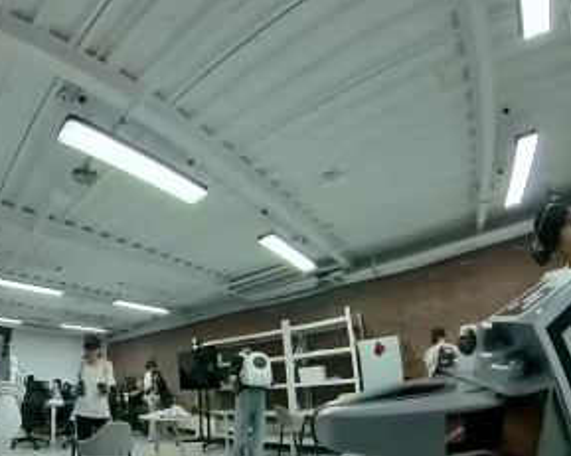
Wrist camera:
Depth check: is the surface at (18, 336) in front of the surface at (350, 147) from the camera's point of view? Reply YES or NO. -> NO
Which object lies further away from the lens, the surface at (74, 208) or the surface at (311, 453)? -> The farther one is the surface at (311, 453).
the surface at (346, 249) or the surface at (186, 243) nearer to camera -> The surface at (186, 243) is closer.
